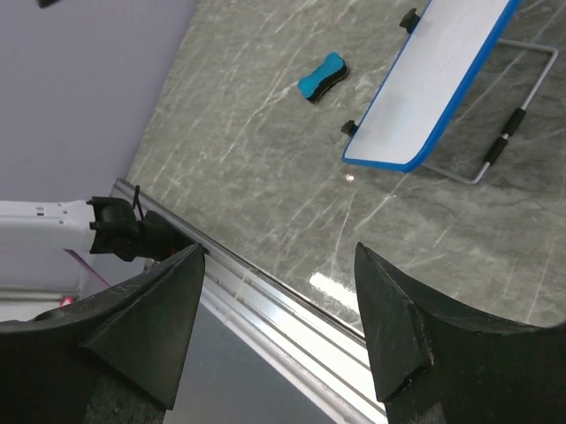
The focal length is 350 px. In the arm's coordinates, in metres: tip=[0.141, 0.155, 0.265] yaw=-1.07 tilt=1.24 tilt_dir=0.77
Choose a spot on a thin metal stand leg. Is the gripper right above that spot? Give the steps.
Thin metal stand leg: at (514, 123)
Where the gripper would land: (446, 284)
Offset right in the image ≈ 0.079 m
Offset up in the image ≈ 0.151 m
Image right, in the arm's axes = (cos(yaw), sin(yaw)) = (cos(-1.07), sin(-1.07)) = (0.480, -0.877)
Image up, in the arm's axes = (-sin(yaw), cos(yaw)) = (0.877, 0.480)
Move = offset right × image right + offset up × image up = 0.079 × (0.480, -0.877) + 0.151 × (0.877, 0.480) = (0.170, 0.003) m
Target = tip + move = (0.141, 0.155) + (0.170, 0.003) = (0.311, 0.158) m
Length of the move = √(0.170² + 0.003²) = 0.170 m
Lined up (within 0.02 m)? 0.170 ≥ 0.02, so no
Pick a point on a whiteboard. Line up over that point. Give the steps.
Whiteboard: at (439, 62)
Where the gripper would land: (446, 284)
Offset right in the image ≈ 0.043 m (measured in the arm's xy plane; from this camera angle, the point appears left of the landing spot)
Offset up in the image ≈ 0.169 m
Image right, in the arm's axes = (cos(yaw), sin(yaw)) = (cos(-1.07), sin(-1.07)) = (0.480, -0.877)
Image up, in the arm's axes = (-sin(yaw), cos(yaw)) = (0.877, 0.480)
Move = offset right × image right + offset up × image up = 0.043 × (0.480, -0.877) + 0.169 × (0.877, 0.480) = (0.169, 0.043) m
Target = tip + move = (0.141, 0.155) + (0.169, 0.043) = (0.310, 0.198) m
Length of the move = √(0.169² + 0.043²) = 0.174 m
Lined up before moving (within 0.02 m)? 0.174 ≥ 0.02, so no
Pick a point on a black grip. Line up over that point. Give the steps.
Black grip: at (498, 147)
Where the gripper would land: (446, 284)
Offset right in the image ≈ 0.064 m
Offset up in the image ≈ 0.129 m
Image right, in the arm's axes = (cos(yaw), sin(yaw)) = (cos(-1.07), sin(-1.07)) = (0.480, -0.877)
Image up, in the arm's axes = (-sin(yaw), cos(yaw)) = (0.877, 0.480)
Move = offset right × image right + offset up × image up = 0.064 × (0.480, -0.877) + 0.129 × (0.877, 0.480) = (0.144, 0.006) m
Target = tip + move = (0.141, 0.155) + (0.144, 0.006) = (0.285, 0.161) m
Length of the move = √(0.144² + 0.006²) = 0.144 m
Lined up before moving (within 0.02 m)? 0.144 ≥ 0.02, so no
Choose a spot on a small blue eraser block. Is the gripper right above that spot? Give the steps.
Small blue eraser block: at (332, 71)
Where the gripper would land: (446, 284)
Offset right in the image ≈ -0.111 m
Offset up in the image ≈ 0.289 m
Image right, in the arm's axes = (cos(yaw), sin(yaw)) = (cos(-1.07), sin(-1.07)) = (0.480, -0.877)
Image up, in the arm's axes = (-sin(yaw), cos(yaw)) = (0.877, 0.480)
Move = offset right × image right + offset up × image up = -0.111 × (0.480, -0.877) + 0.289 × (0.877, 0.480) = (0.200, 0.236) m
Target = tip + move = (0.141, 0.155) + (0.200, 0.236) = (0.341, 0.391) m
Length of the move = √(0.200² + 0.236²) = 0.309 m
Lined up (within 0.02 m)? 0.309 ≥ 0.02, so no
